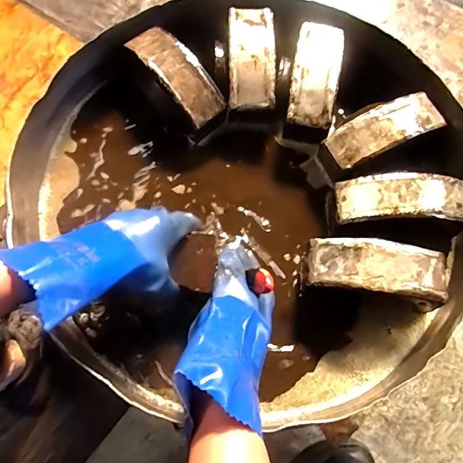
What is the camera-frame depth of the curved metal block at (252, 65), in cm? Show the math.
Edges: (252, 9), (252, 109)
Real size parallel to the image plane: about 13.5 cm
Size in the image = 109 - 9 = 100 px
Focal length: about 400 px
Depth = focal length * real size / size in the image = 400 * 13.5 / 100 = 54.0 cm
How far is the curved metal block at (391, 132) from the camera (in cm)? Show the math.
Edges: (328, 152), (433, 105)
Real size parallel to the image plane: about 14.5 cm
Size in the image = sqrt((433 - 328)^2 + (152 - 105)^2) = 115 px
Depth = focal length * real size / size in the image = 400 * 14.5 / 115 = 50.4 cm
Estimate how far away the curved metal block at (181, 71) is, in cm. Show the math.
Edges: (144, 31), (217, 115)
Real size parallel to the image plane: about 14.6 cm
Size in the image = sqrt((217 - 144)^2 + (115 - 31)^2) = 111 px
Depth = focal length * real size / size in the image = 400 * 14.6 / 111 = 52.6 cm
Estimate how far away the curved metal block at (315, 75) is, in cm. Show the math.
Edges: (324, 24), (306, 126)
Real size parallel to the image plane: about 13.7 cm
Size in the image = sqrt((324 - 306)^2 + (126 - 24)^2) = 104 px
Depth = focal length * real size / size in the image = 400 * 13.7 / 104 = 52.7 cm
